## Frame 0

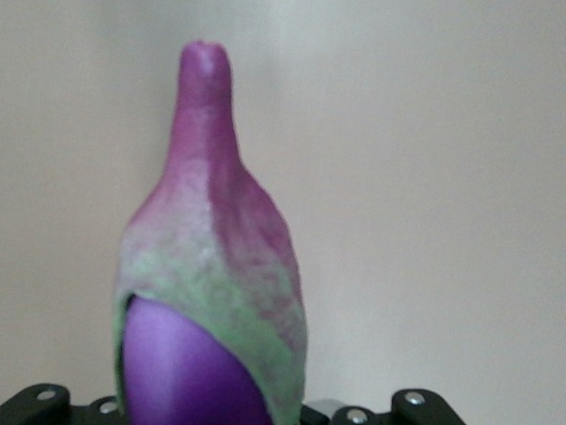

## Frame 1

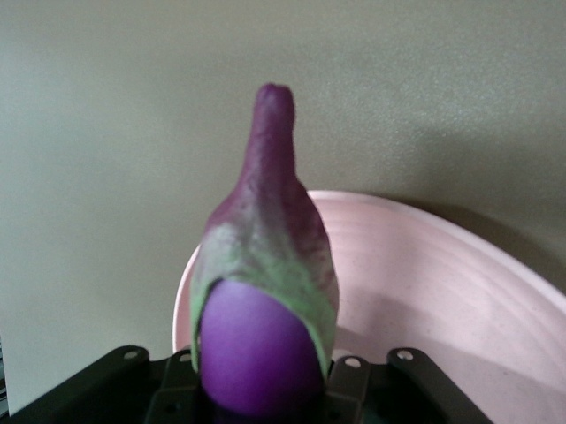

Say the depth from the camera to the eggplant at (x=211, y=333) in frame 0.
8.0cm.
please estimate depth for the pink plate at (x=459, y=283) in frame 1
11.2cm.
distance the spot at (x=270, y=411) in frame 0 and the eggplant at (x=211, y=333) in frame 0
2.4cm.
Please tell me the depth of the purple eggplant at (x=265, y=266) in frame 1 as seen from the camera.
8.0cm.
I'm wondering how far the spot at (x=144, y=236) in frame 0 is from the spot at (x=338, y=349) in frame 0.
34.0cm.
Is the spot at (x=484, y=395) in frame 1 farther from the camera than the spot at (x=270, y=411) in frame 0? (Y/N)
Y.
